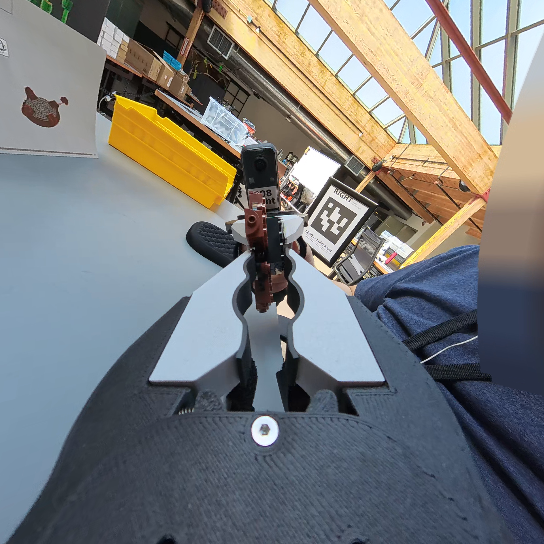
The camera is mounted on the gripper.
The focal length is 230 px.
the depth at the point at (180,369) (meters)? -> 0.067 m
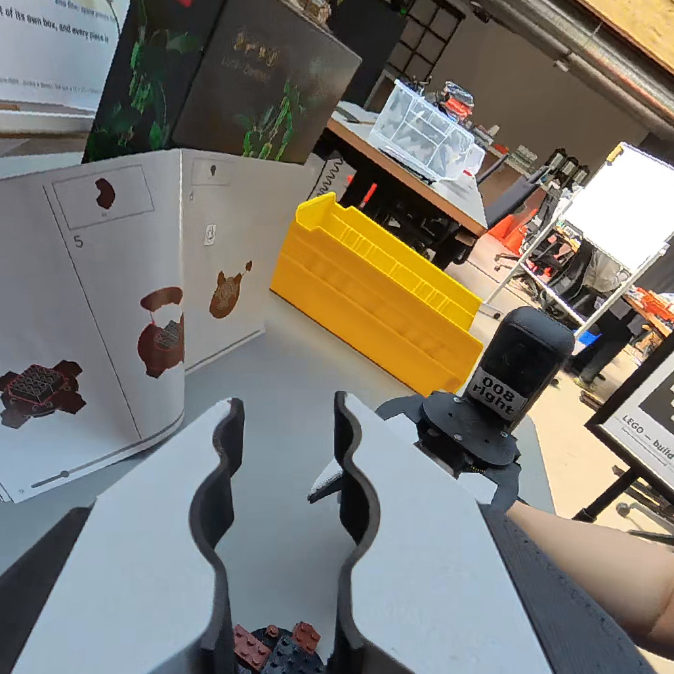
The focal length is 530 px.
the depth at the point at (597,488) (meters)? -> 2.998 m
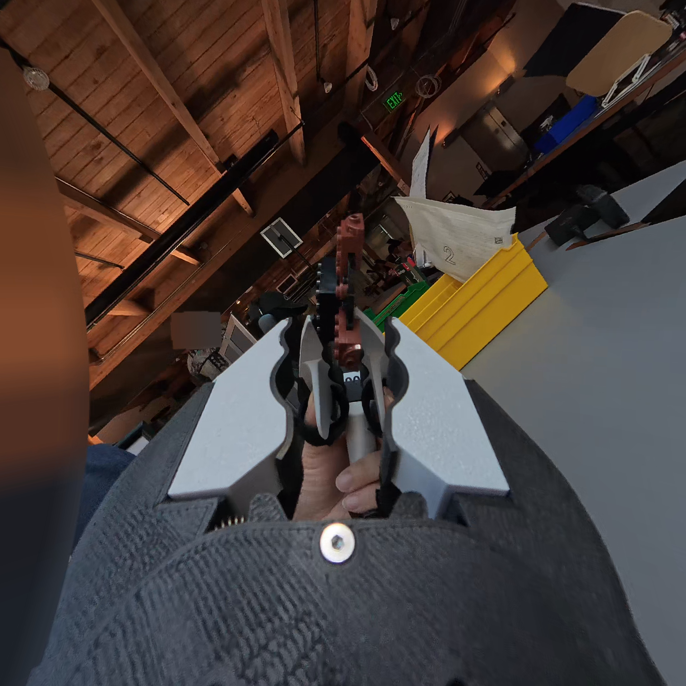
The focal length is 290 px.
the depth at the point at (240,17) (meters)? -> 2.603 m
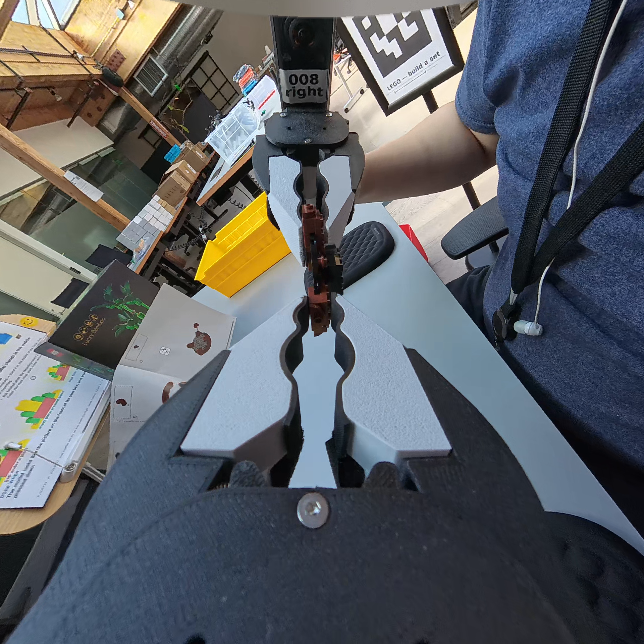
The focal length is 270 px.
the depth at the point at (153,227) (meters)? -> 3.007 m
